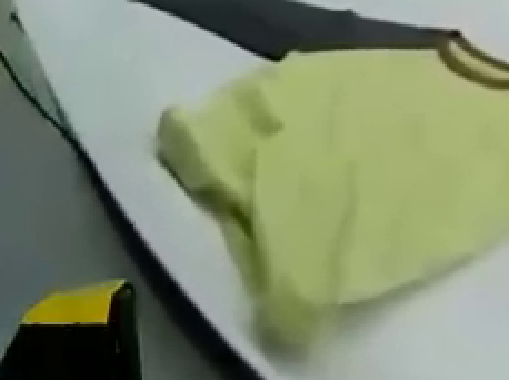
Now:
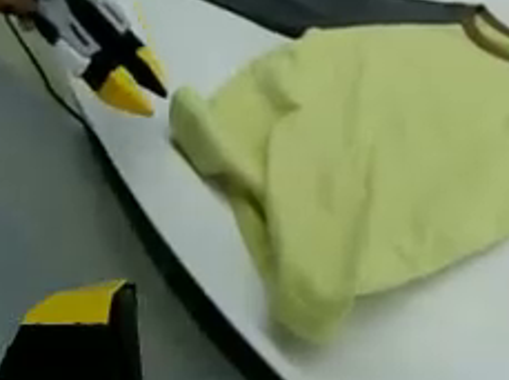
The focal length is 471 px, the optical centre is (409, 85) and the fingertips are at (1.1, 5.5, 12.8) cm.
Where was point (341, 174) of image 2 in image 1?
[323, 191]
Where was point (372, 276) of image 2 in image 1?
[355, 287]
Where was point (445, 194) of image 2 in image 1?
[422, 211]
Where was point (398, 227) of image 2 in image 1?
[379, 242]
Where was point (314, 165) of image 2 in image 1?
[298, 182]
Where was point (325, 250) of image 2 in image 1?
[310, 262]
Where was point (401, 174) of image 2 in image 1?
[380, 192]
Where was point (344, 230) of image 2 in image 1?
[328, 243]
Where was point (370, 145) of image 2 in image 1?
[350, 164]
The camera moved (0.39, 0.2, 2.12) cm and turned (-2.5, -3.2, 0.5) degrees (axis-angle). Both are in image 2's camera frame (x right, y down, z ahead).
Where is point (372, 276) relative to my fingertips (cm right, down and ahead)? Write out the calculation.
Same point in image 1: (355, 287)
Lens distortion: too large to triangulate
Estimated depth ≈ 26.8 cm
Right of the camera ≈ -2.3 cm
Down from the camera ≈ 11.6 cm
Offset = (right, down, depth) - fingertips = (-2.3, 11.6, 26.8) - (1.1, 5.5, 12.8) = (-3.4, 6.1, 14.0) cm
Between the fingers? no
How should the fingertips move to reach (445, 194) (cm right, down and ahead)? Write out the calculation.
Same point in image 1: (422, 211)
Lens distortion: small
With the camera's turn undone = (422, 211) rotated by (2.5, 3.2, -0.5) degrees = (449, 189)
Shift in y = 189 - 194 = -5 px, too small to triangulate
Estimated depth ≈ 35.2 cm
Right of the camera ≈ 2.7 cm
Down from the camera ≈ 8.3 cm
Offset = (right, down, depth) - fingertips = (2.7, 8.3, 35.2) - (1.1, 5.5, 12.8) = (1.6, 2.8, 22.4) cm
Between the fingers? no
